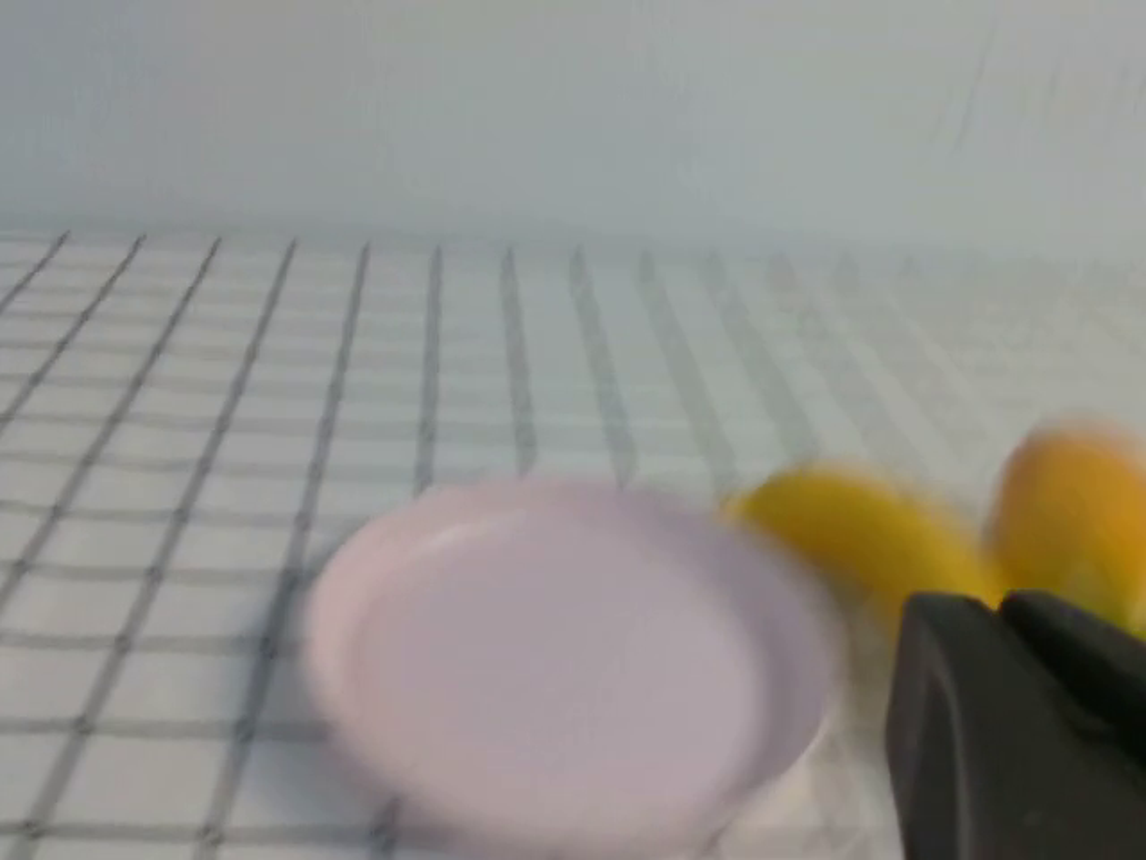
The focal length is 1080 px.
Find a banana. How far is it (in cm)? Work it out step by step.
Position in the image: (853, 527)
Edge pixels: (833, 589), (909, 491)
Size in pixels = sqrt((909 - 833)**2 + (589 - 491)**2) = 124 px
Physical size ~ 5.1 cm
Depth = focal length * physical size / size in pixels = 1080 * 5.1 / 124 = 44.4 cm
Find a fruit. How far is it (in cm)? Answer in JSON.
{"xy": [1075, 513], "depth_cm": 40.7}
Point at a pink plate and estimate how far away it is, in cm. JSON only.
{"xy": [557, 665], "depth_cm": 38.6}
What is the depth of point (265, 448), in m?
0.500
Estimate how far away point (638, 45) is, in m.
0.688
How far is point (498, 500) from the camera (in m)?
0.467
